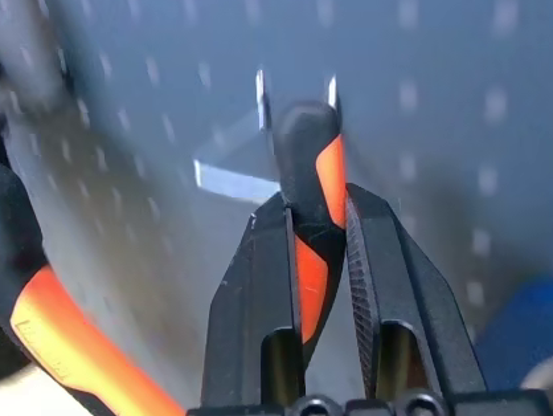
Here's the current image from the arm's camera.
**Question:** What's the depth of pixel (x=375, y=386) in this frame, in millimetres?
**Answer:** 90 millimetres

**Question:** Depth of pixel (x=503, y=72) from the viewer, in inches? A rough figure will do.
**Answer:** 4 inches

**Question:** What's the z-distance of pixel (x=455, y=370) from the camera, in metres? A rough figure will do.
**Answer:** 0.07 metres

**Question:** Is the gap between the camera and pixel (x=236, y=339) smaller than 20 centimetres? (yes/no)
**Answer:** yes

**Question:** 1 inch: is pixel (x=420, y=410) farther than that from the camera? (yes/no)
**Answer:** yes

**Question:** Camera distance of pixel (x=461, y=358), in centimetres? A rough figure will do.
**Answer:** 8 centimetres

